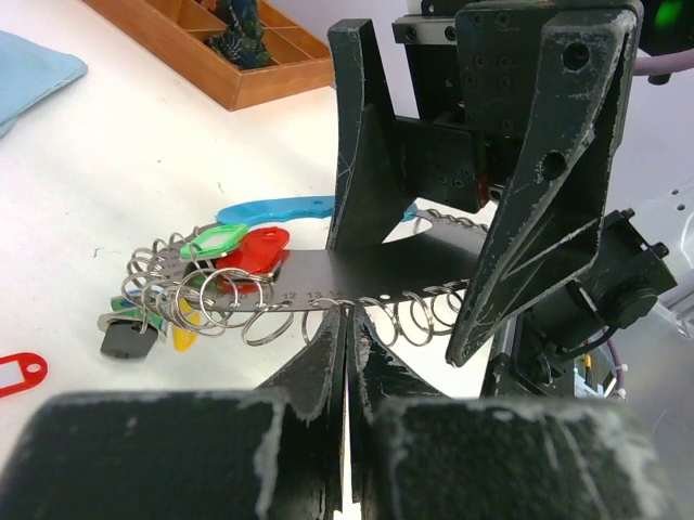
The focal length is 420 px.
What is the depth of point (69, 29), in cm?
46.7
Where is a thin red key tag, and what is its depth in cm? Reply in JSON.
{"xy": [25, 368], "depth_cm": 22.8}
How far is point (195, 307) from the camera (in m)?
0.165
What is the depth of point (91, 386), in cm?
23.8
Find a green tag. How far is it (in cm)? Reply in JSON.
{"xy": [218, 241], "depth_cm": 17.3}
